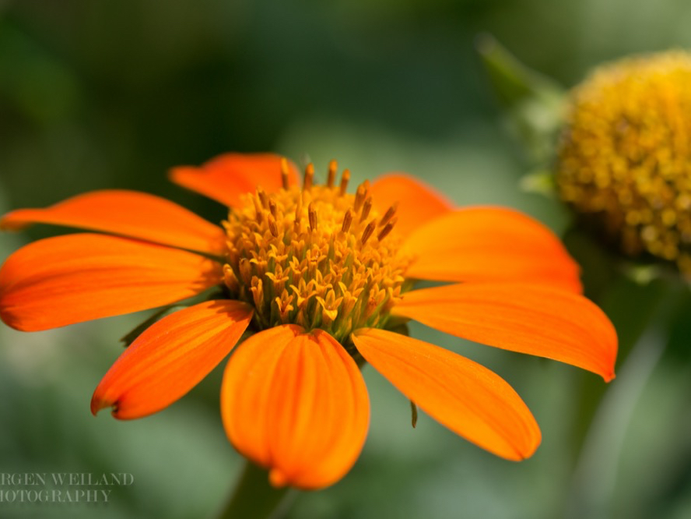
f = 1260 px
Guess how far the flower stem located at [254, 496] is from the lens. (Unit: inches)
5.6in.
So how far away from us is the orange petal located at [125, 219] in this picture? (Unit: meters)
0.152m.
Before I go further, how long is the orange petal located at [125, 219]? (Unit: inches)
1.0in.
